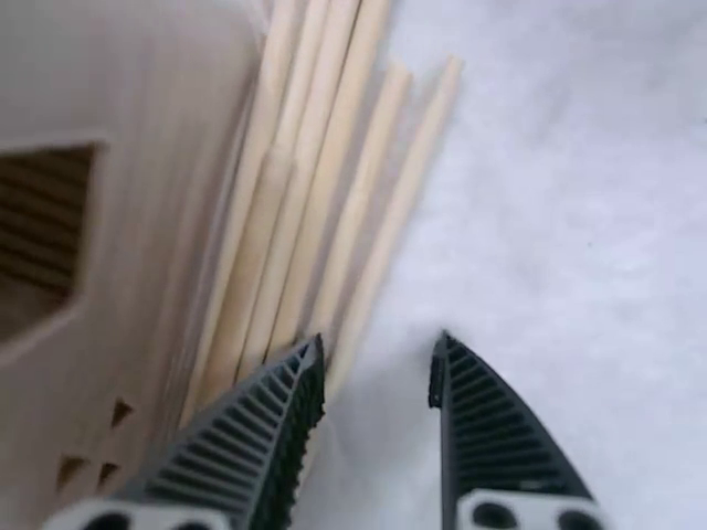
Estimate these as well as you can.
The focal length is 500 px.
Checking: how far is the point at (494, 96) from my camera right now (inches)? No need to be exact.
4 in or so.
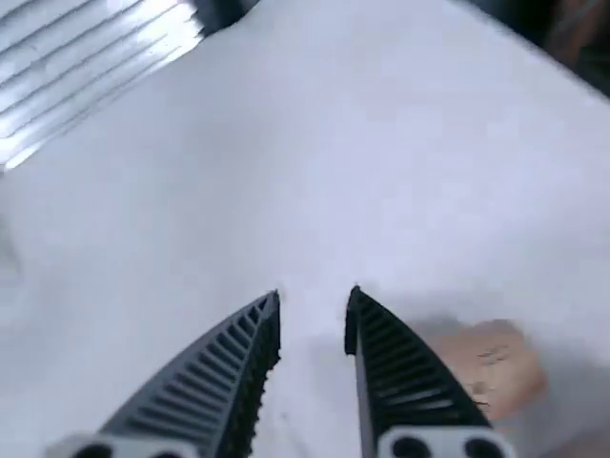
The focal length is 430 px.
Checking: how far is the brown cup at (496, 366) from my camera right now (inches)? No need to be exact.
10 in or so.
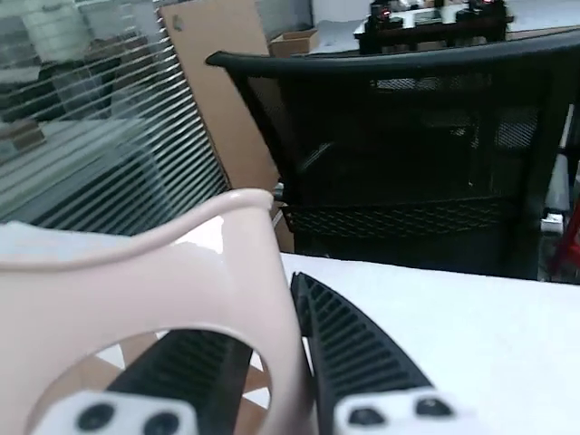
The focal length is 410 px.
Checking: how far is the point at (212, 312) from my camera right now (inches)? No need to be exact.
4 in or so.
